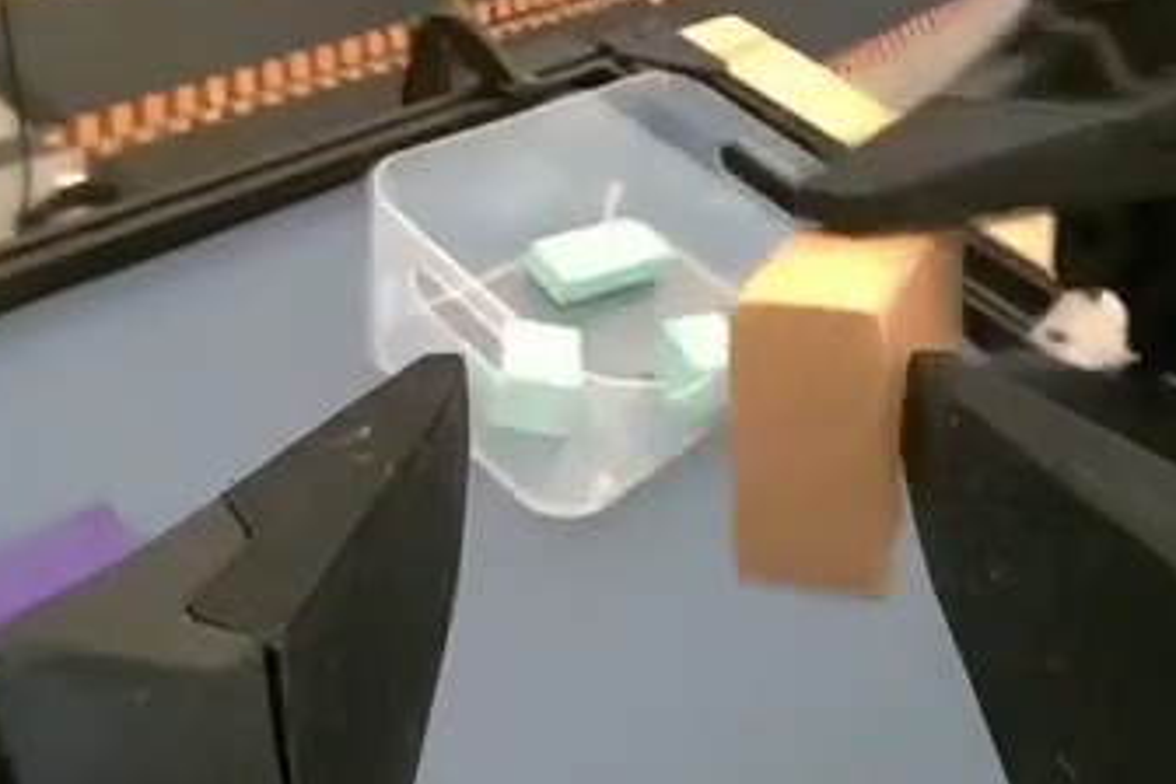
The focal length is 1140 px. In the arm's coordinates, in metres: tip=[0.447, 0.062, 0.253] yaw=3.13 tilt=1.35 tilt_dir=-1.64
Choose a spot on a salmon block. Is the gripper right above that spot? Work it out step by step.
Salmon block: at (848, 418)
Spot straight below the gripper: below the image
Error right in the image: about 0.015 m
Error up in the image: about 0.001 m
Image right, in the arm's axes = (cos(yaw), sin(yaw)) = (cos(3.13), sin(3.13)) = (-1.000, 0.012)
Image up, in the arm's axes = (-sin(yaw), cos(yaw)) = (-0.012, -1.000)
Move = error right * image right + error up * image up = 0.015 * (-1.000, 0.012) + 0.001 * (-0.012, -1.000) = (-0.015, -0.001) m
Goal = tip + move = (0.447, 0.062) + (-0.015, -0.001) = (0.432, 0.061) m
Length of the move = sqrt((-0.015)^2 + (-0.001)^2) = 0.015 m
Lined up (within 0.02 m)? 0.015 < 0.02, so yes
